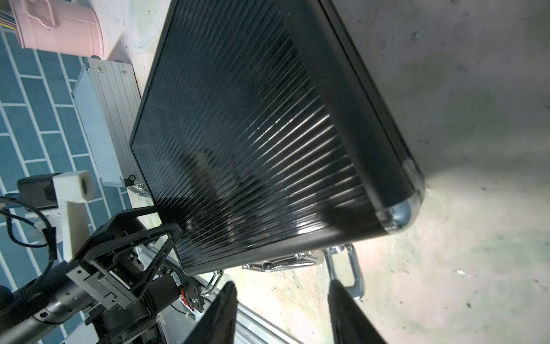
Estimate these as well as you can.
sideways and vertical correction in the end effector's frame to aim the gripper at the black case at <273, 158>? left: 0.2 centimetres and up: 4.1 centimetres
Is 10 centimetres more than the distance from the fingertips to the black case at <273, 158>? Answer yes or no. yes
